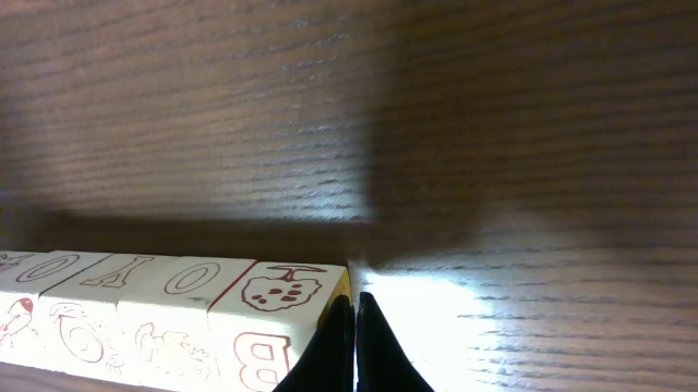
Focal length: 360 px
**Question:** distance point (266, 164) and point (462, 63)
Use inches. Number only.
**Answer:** 2.4

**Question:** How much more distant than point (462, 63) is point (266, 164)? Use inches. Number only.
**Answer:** 0.8

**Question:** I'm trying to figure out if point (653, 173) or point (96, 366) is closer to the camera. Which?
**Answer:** point (653, 173)

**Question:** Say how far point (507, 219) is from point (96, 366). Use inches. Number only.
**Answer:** 5.0

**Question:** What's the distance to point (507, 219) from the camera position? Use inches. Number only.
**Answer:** 3.7

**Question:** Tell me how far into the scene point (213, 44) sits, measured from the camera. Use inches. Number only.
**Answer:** 3.9

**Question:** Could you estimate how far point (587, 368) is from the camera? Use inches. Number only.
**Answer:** 3.9

